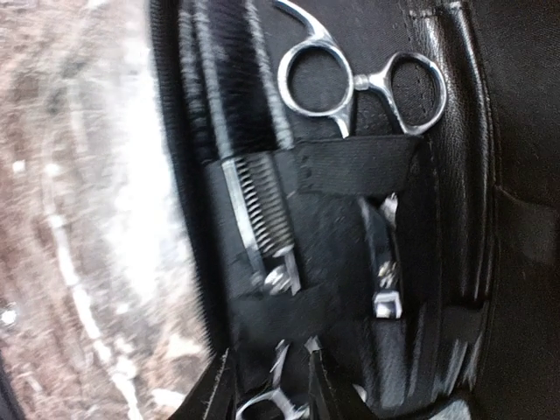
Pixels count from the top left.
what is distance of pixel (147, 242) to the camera 10.5 centimetres
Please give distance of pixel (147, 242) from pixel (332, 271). 6.8 centimetres
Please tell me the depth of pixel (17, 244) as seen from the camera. 10.4 centimetres
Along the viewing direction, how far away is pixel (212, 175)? 9.2 centimetres
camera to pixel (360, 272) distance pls 9.9 centimetres
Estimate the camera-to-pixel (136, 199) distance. 10.2 centimetres
